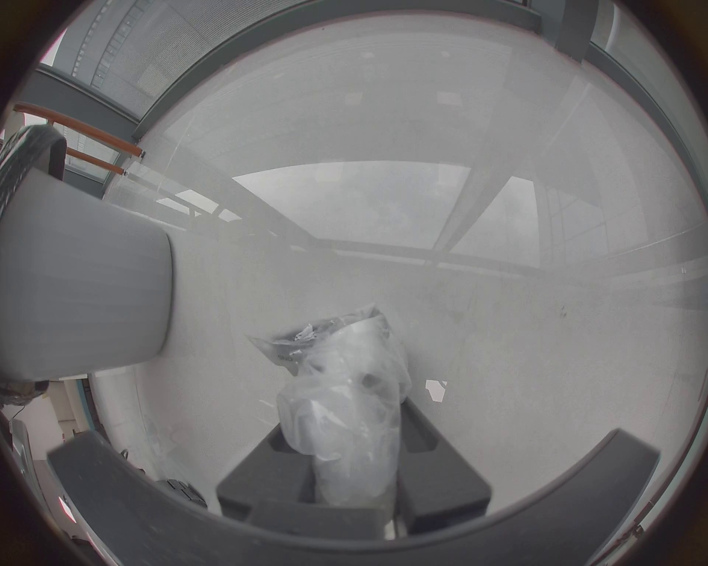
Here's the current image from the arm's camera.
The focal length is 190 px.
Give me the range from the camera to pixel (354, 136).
14.1 centimetres
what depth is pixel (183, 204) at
18.3 centimetres
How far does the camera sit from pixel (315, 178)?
14.5 centimetres
